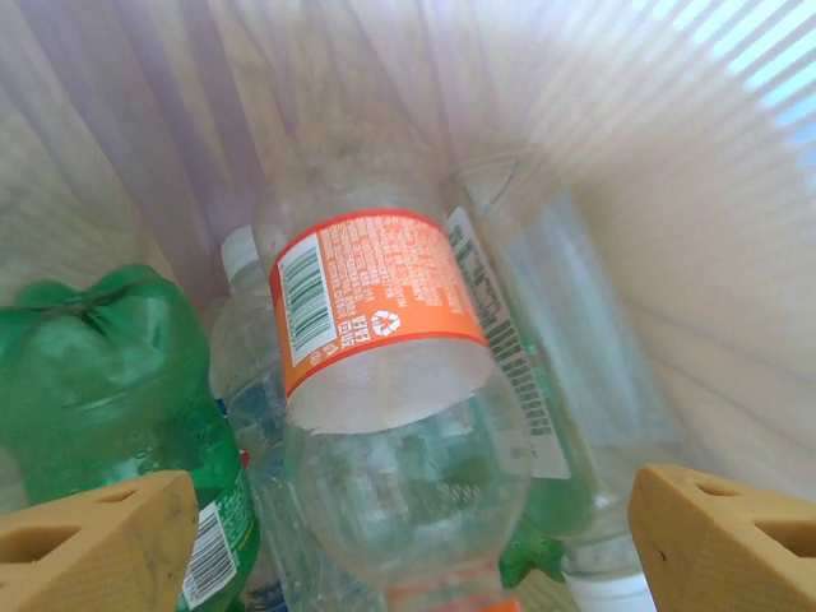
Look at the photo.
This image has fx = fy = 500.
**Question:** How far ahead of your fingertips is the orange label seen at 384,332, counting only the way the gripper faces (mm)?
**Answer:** 35 millimetres forward.

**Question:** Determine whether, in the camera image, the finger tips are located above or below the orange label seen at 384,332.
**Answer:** The finger tips appear below the orange label seen at 384,332 in the camera image.

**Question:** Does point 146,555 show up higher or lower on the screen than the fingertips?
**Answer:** Point 146,555 is lower in the image.

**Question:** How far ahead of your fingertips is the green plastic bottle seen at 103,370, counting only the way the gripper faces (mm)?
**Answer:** 39 millimetres forward.

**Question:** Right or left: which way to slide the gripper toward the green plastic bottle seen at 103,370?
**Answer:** The green plastic bottle seen at 103,370? left.

